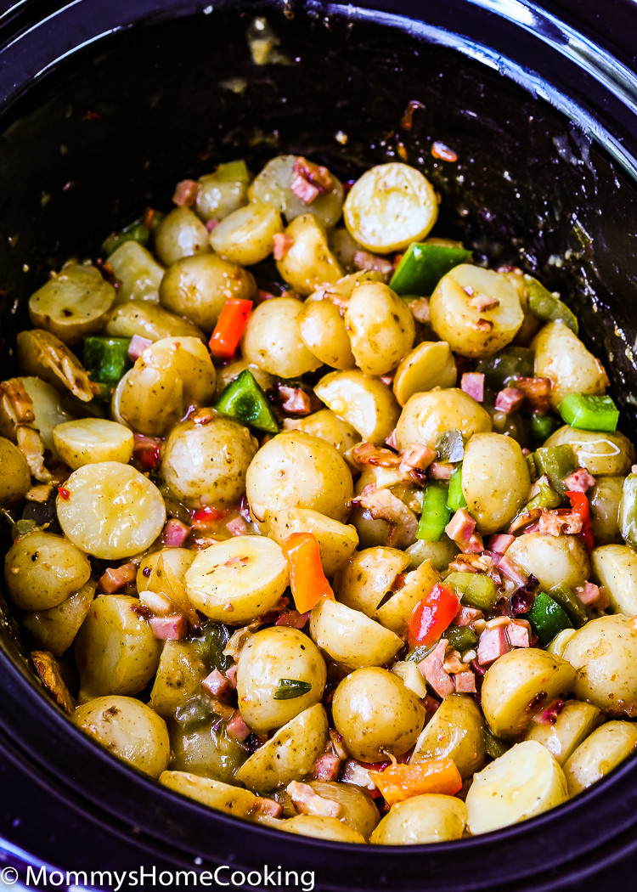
the whole baby potato @ (299, 477) camera depth (cm) = 40
the green bell pepper piece @ (425, 268) maximum length (cm) = 3
sensor-to-red bell pepper piece @ (432, 616) distance (cm) = 39
the green bell pepper piece @ (425, 268) width, estimated (cm) = 2
gripper opening for the baby potato @ (110, 510) (cm) = 3
object length the whole baby potato @ (299, 477) (cm) = 4
